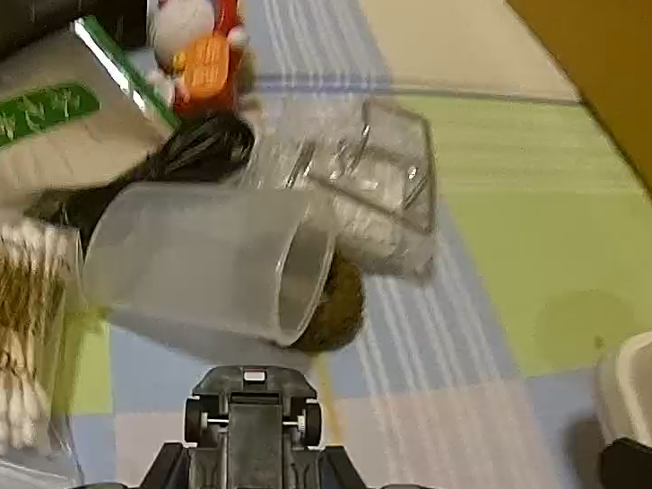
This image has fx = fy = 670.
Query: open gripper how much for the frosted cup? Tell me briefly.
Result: 4.7 cm wide.
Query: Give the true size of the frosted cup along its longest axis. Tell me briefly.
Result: 7.9 cm or so.
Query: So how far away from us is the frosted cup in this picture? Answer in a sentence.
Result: That's 21.2 cm.
